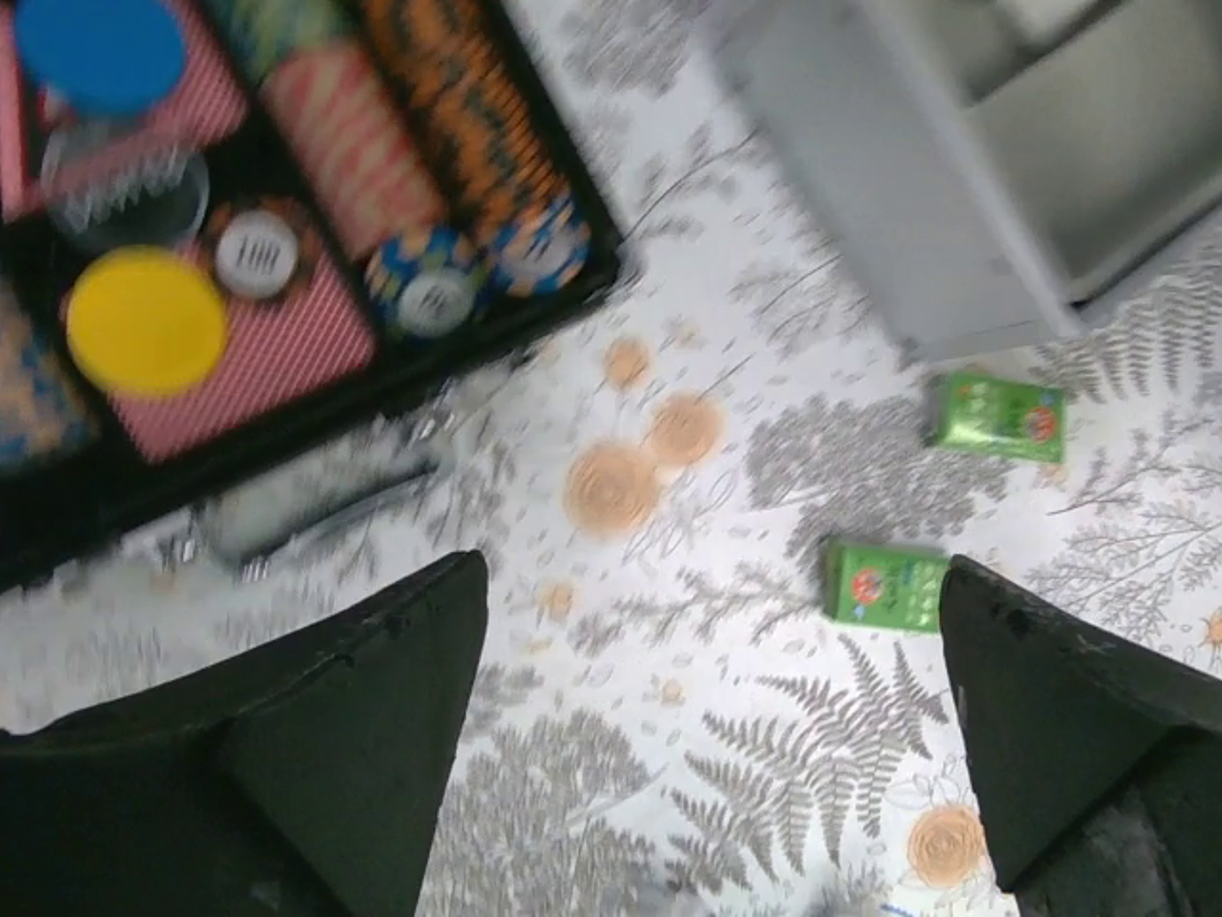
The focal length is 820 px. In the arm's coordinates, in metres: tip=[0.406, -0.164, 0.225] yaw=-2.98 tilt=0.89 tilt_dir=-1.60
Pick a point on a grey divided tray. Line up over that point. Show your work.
Grey divided tray: at (974, 218)
Going straight down, the gripper lands at: (602, 508)
Gap right in the image ≈ 0.116 m
Gap up in the image ≈ 0.103 m
Image right, in the arm's axes = (cos(yaw), sin(yaw)) = (cos(-2.98), sin(-2.98)) = (-0.987, -0.161)
Image up, in the arm's axes = (-sin(yaw), cos(yaw)) = (0.161, -0.987)
Move = gap right * image right + gap up * image up = 0.116 * (-0.987, -0.161) + 0.103 * (0.161, -0.987) = (-0.098, -0.120) m
New position = tip + move = (0.406, -0.164) + (-0.098, -0.120) = (0.308, -0.284) m
Distance to move = sqrt((-0.098)^2 + (-0.120)^2) = 0.155 m
Lined up before the move (within 0.02 m)? 0.155 >= 0.02, so no
